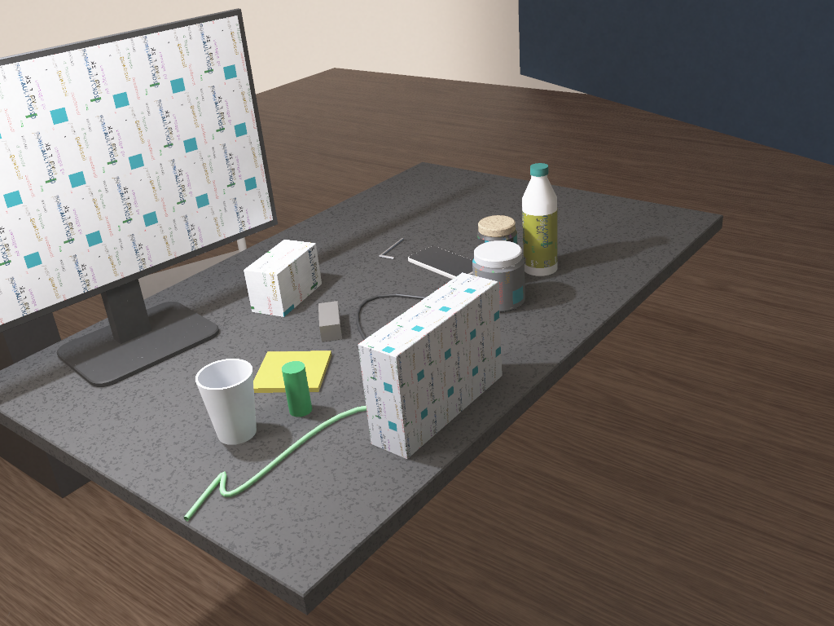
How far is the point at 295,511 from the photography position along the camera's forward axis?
1001 mm

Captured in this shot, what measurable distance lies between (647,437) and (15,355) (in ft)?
5.966

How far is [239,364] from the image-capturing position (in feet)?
3.712

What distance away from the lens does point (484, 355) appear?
116.1cm

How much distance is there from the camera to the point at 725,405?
268.0cm

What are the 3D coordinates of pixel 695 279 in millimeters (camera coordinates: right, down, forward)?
(1121, -136, 3435)

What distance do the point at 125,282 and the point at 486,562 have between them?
126.0cm

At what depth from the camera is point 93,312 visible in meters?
3.612

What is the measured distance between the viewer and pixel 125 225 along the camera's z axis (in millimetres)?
1303

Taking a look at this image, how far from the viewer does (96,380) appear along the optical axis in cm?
127.8

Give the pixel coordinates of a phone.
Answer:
(442, 262)

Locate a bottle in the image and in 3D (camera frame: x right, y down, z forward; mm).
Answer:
(539, 223), at (206, -150, 1436)

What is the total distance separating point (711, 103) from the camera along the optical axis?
500.6 centimetres

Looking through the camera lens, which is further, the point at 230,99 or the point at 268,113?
the point at 268,113

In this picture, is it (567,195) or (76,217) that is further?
(567,195)

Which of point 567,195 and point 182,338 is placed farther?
point 567,195

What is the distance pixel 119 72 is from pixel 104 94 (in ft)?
0.126

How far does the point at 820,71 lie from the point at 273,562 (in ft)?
14.085

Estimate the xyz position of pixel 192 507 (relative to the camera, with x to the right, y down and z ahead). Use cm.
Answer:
(-26.5, 23.0, 101.2)
